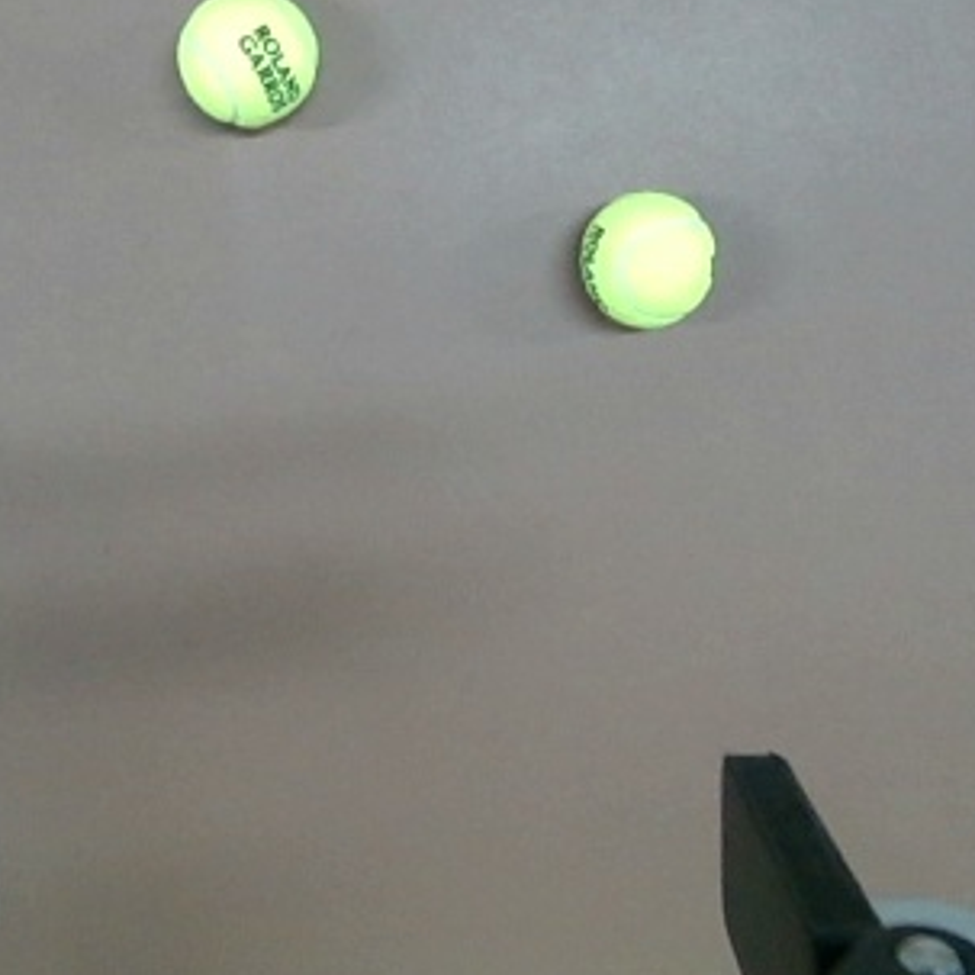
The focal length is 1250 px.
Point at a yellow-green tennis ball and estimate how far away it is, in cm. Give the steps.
Pixel: (249, 40)
Endpoints: (198, 7), (298, 107)
Span in the image = √((298 − 198)² + (107 − 7)²) = 141 px
Actual span ≈ 6.7 cm
Distance = focal length × actual span / span in the image = 1250 × 6.7 / 141 = 59.4 cm
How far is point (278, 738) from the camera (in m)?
0.690
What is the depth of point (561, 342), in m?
0.666
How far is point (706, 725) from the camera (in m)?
0.685
